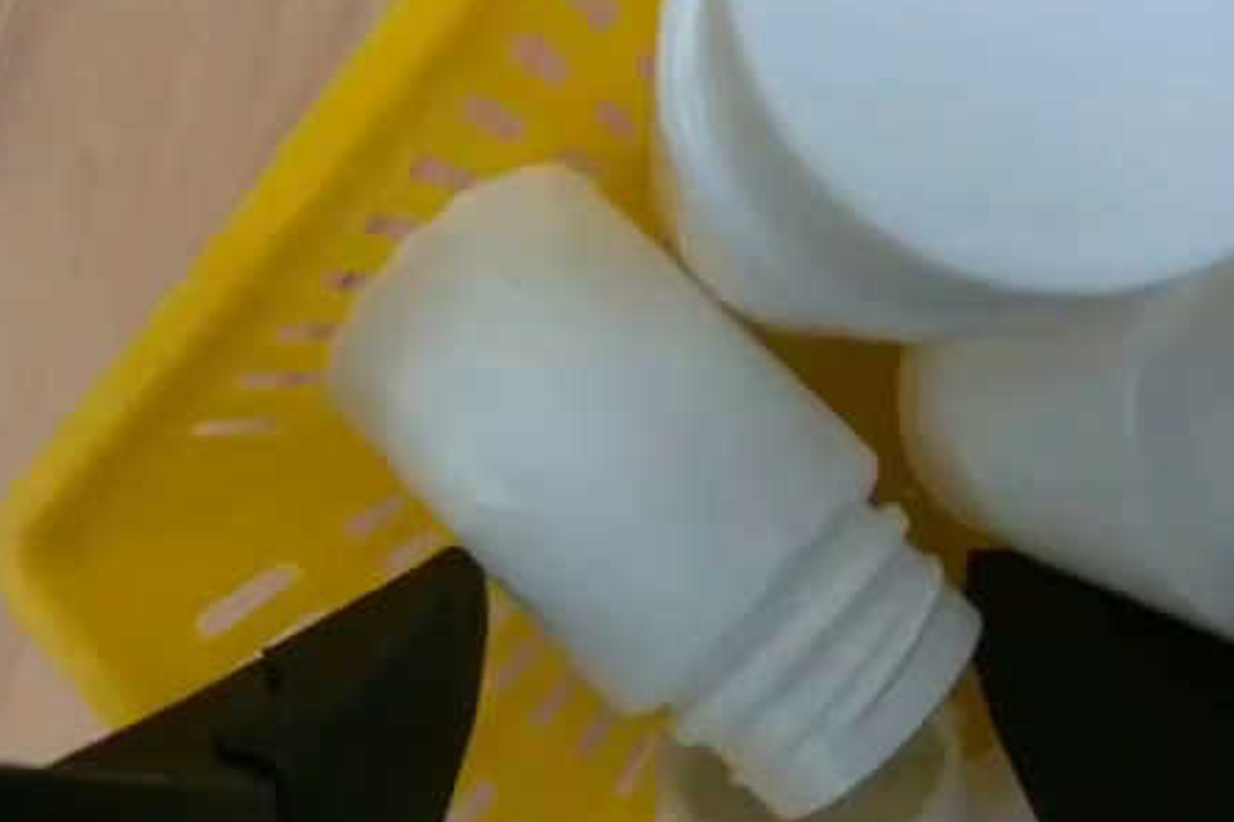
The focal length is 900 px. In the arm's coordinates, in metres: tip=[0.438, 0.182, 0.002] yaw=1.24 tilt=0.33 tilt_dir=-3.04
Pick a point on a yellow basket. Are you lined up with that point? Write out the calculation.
Yellow basket: pixel (207, 516)
Spot straight below the gripper: (724, 584)
Gap right in the picture ~ -0.069 m
Gap up in the picture ~ 0.006 m
Picture right, in the arm's axes = (cos(yaw), sin(yaw)) = (cos(1.24), sin(1.24)) = (0.325, 0.946)
Picture up, in the arm's axes = (-sin(yaw), cos(yaw)) = (-0.946, 0.325)
Move = gap right * picture right + gap up * picture up = -0.069 * (0.325, 0.946) + 0.006 * (-0.946, 0.325) = (-0.028, -0.063) m
Goal = tip + move = (0.438, 0.182) + (-0.028, -0.063) = (0.410, 0.119) m
Distance to move = sqrt((-0.028)**2 + (-0.063)**2) = 0.069 m
Lined up (within 0.02 m)? 0.069 >= 0.02, so no
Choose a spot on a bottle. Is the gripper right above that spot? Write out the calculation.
Bottle: pixel (647, 477)
Spot straight below the gripper: (724, 584)
Gap right in the picture ~ -0.006 m
Gap up in the picture ~ 0.015 m
Picture right, in the arm's axes = (cos(yaw), sin(yaw)) = (cos(1.24), sin(1.24)) = (0.325, 0.946)
Picture up, in the arm's axes = (-sin(yaw), cos(yaw)) = (-0.946, 0.325)
Move = gap right * picture right + gap up * picture up = -0.006 * (0.325, 0.946) + 0.015 * (-0.946, 0.325) = (-0.016, -0.001) m
Goal = tip + move = (0.438, 0.182) + (-0.016, -0.001) = (0.422, 0.181) m
Distance to move = sqrt((-0.016)**2 + (-0.001)**2) = 0.016 m
Lined up (within 0.02 m)? 0.016 < 0.02, so yes
